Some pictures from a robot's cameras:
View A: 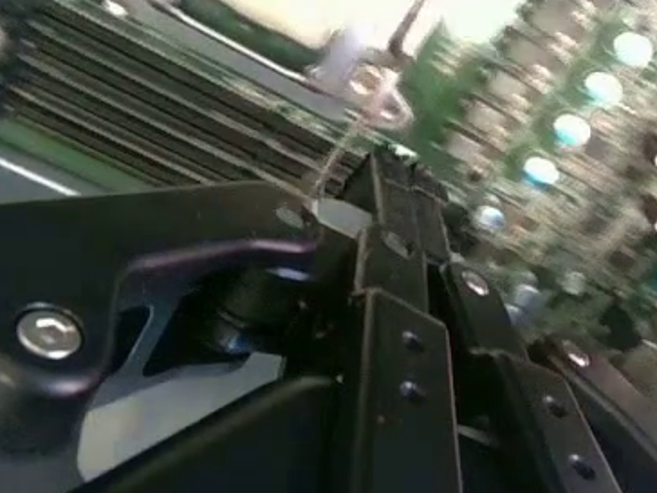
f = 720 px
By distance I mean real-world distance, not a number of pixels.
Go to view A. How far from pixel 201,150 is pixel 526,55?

9.5 centimetres

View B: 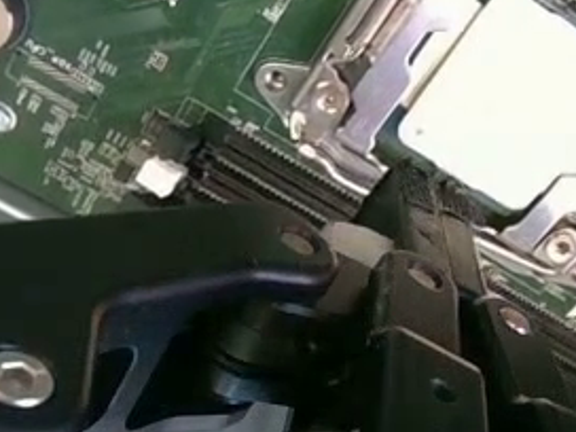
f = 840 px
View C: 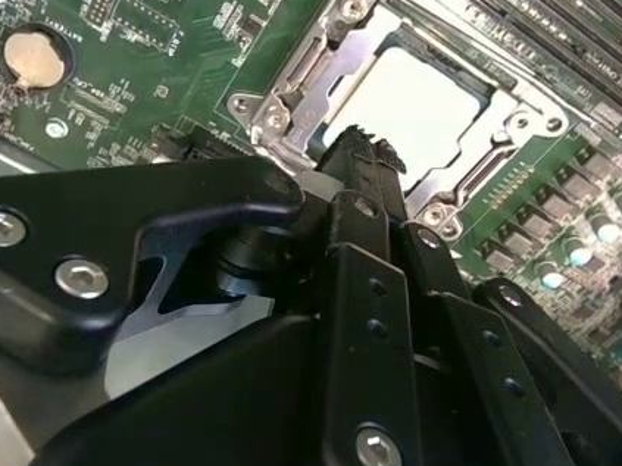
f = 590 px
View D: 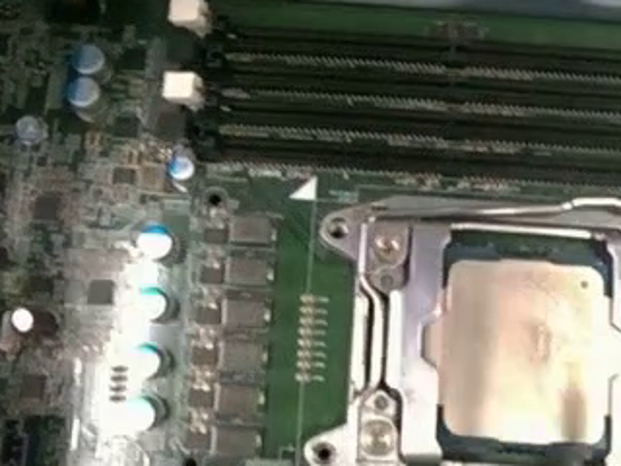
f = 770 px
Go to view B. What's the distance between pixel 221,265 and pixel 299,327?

1.5 centimetres

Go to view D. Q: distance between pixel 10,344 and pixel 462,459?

11.3 centimetres

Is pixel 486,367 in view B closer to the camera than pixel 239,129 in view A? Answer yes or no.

yes

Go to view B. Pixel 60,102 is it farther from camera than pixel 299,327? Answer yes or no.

yes

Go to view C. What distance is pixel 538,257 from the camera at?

23.4 centimetres

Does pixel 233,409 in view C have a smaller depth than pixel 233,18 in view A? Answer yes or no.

yes

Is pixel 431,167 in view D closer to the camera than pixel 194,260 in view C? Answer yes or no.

no

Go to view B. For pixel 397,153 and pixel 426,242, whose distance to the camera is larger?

pixel 397,153

